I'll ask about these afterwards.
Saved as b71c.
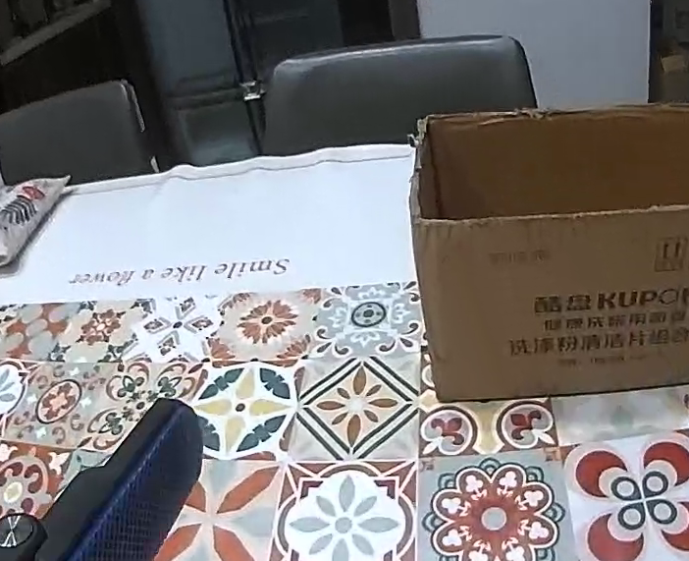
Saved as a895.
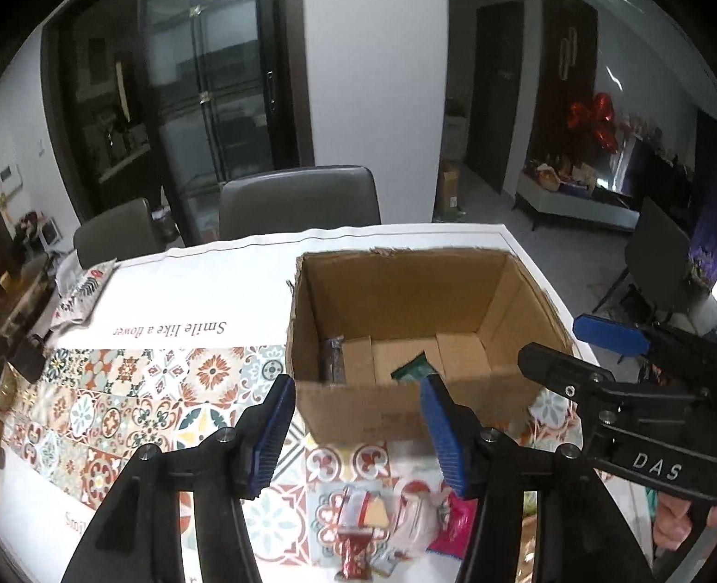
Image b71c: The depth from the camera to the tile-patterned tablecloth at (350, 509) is 35.8 cm.
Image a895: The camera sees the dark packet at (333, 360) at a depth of 33.5 cm.
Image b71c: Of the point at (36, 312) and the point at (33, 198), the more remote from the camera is the point at (33, 198).
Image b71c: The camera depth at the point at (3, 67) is 184.0 cm.
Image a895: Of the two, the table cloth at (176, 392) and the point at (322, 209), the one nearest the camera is the table cloth at (176, 392).
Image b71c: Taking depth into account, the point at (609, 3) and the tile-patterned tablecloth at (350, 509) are 136.9 cm apart.
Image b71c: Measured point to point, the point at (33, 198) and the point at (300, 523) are 63.9 cm apart.
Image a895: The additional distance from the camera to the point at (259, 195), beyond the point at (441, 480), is 34.7 cm.
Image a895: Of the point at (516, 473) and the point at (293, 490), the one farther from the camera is the point at (293, 490).
